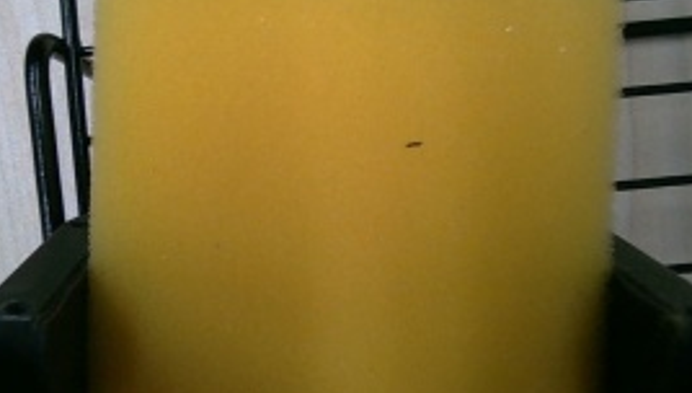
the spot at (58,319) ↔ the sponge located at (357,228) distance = 36 mm
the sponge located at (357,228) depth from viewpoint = 67 mm
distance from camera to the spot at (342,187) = 66 mm
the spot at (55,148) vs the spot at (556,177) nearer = the spot at (556,177)
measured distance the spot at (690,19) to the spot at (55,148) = 155 mm
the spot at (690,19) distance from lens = 154 mm
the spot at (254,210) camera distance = 65 mm
